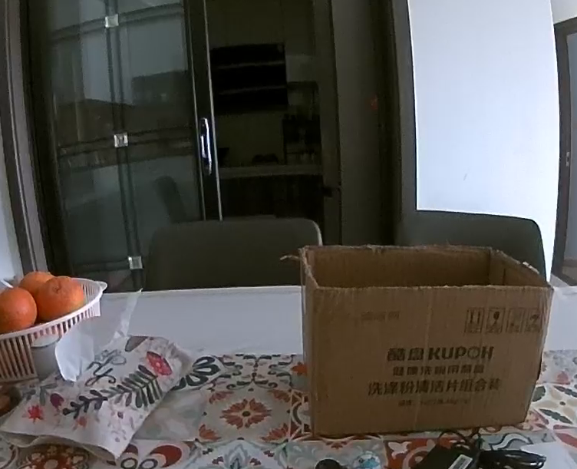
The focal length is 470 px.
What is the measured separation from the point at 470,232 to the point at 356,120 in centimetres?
91.9

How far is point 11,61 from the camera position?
1.61 meters

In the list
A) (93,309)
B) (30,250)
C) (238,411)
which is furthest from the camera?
(30,250)

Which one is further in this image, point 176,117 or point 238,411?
point 176,117

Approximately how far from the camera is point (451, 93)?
5.270 feet

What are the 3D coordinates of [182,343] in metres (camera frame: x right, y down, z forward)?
(-0.153, 0.154, 0.653)

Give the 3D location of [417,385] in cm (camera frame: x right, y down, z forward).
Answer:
(12.1, 13.4, 40.8)

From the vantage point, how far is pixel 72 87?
1.73m

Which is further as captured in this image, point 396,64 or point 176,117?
point 176,117

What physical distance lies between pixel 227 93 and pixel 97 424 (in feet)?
5.44

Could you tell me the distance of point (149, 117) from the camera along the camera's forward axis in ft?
5.77

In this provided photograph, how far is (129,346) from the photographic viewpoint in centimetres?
48.7

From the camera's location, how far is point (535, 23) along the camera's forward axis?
60.66 inches

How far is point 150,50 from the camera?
5.598 ft

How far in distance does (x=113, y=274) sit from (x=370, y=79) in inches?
52.19

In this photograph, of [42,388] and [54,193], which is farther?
[54,193]

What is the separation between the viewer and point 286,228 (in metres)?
0.96

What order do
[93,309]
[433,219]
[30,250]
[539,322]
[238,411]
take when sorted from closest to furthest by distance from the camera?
1. [539,322]
2. [238,411]
3. [93,309]
4. [433,219]
5. [30,250]

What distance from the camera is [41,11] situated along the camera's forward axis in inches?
65.12

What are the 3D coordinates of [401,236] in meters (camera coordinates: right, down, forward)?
(0.262, -0.002, 1.080)

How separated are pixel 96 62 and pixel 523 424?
186.6cm

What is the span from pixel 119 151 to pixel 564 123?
3.45 meters

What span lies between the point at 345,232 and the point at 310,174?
0.907 ft
